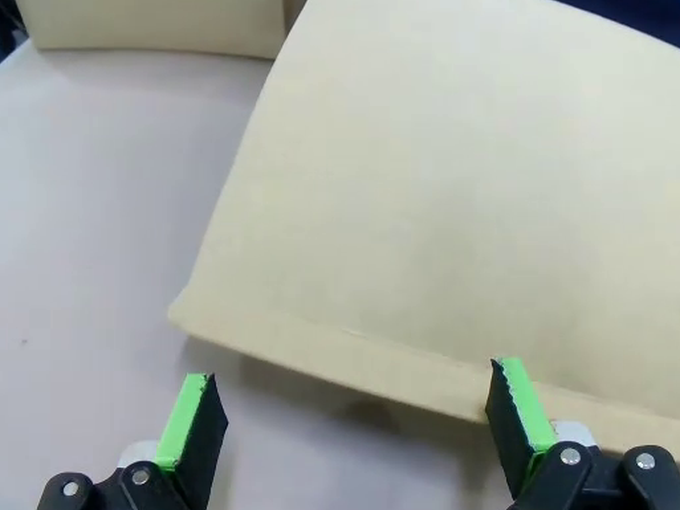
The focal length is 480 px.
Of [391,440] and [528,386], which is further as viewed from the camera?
[391,440]

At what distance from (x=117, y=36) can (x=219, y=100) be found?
11.2 centimetres

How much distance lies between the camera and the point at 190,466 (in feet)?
0.344

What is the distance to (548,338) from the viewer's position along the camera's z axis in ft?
0.506

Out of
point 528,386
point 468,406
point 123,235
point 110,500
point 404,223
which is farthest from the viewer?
point 123,235

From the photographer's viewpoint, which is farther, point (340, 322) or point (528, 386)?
point (340, 322)

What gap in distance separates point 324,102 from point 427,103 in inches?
1.60

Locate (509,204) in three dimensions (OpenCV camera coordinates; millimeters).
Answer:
(61, -18, 165)

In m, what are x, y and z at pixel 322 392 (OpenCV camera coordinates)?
(-0.007, 0.052, 0.177)

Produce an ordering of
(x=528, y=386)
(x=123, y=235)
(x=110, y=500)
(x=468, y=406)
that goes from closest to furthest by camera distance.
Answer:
(x=110, y=500), (x=528, y=386), (x=468, y=406), (x=123, y=235)

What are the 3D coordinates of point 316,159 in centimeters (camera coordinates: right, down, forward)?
(-0.9, -3.6, 17.7)

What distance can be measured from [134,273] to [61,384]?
2.40 inches

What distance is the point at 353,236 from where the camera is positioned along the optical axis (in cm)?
16.9

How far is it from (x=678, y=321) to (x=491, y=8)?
15.8 cm

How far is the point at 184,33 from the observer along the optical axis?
0.941 ft

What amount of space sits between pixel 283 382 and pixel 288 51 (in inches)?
5.36

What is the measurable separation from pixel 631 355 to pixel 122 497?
0.543ft

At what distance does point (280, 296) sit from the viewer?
167 mm

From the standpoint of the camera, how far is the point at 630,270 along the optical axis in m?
0.155

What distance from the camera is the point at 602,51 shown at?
0.183m

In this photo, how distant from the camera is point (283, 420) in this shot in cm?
17.1

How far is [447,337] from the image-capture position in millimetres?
158
